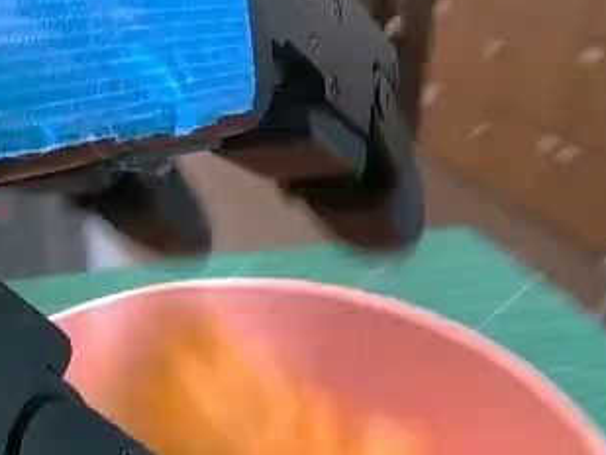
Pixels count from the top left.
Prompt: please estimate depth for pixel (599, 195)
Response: 1.938 meters

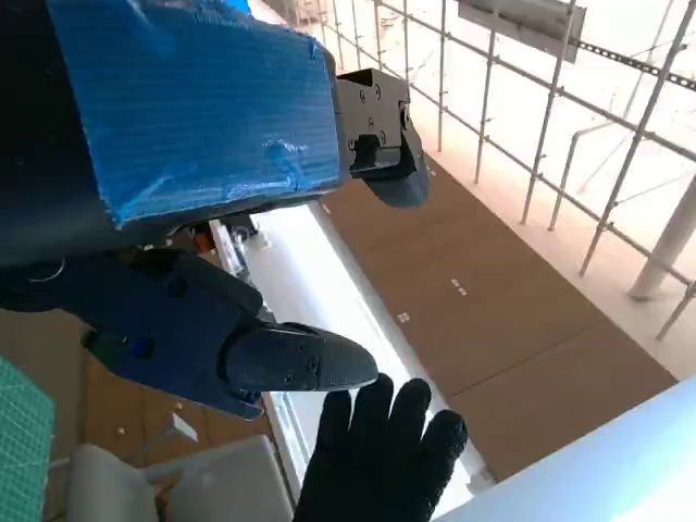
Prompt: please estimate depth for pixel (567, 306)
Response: 2.048 meters

